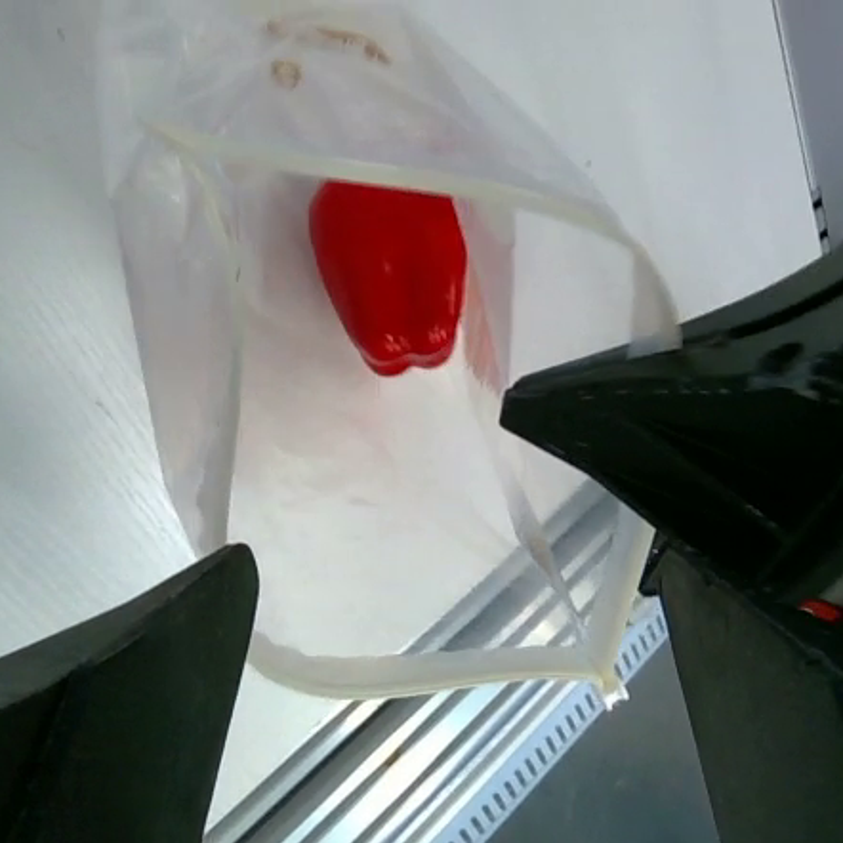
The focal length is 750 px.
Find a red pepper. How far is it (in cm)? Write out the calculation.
Pixel: (386, 243)
Endpoints: (388, 189), (388, 374)
Size in the image = 374 − 189 = 185 px
Real size ≈ 8.2 cm
Distance from the camera = focal length × real size ÷ size in the image = 750 × 8.2 ÷ 185 = 33.2 cm
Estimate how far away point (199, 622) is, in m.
0.116
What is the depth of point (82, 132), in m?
0.310
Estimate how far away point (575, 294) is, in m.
0.492
